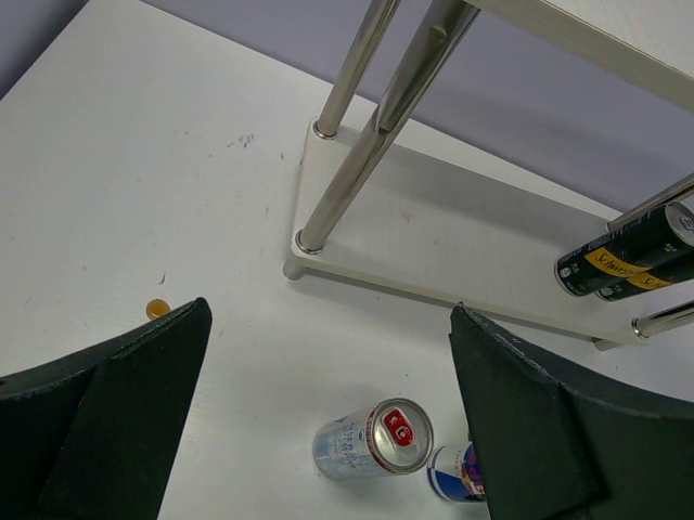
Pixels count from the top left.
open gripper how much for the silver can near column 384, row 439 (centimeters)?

4.8 centimeters

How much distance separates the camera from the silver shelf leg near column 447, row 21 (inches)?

8.6 inches

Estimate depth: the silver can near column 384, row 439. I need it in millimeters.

299 millimeters

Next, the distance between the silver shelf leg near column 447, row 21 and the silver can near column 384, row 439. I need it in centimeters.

26.4 centimeters

